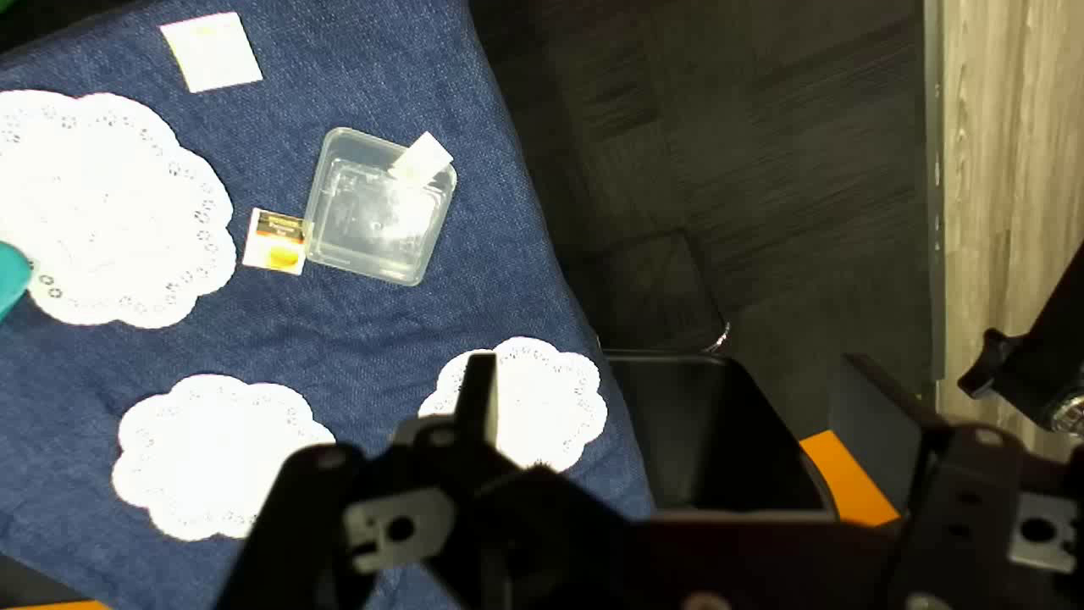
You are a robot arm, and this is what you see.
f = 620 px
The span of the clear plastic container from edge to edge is 13.5 cm.
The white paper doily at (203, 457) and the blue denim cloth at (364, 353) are 24.7 cm apart.
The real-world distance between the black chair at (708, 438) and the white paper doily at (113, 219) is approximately 104.7 cm.
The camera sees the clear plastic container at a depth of 65.5 cm.
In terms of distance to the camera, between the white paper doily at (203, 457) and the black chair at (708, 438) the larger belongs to the black chair.
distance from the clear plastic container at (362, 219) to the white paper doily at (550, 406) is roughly 35.6 cm
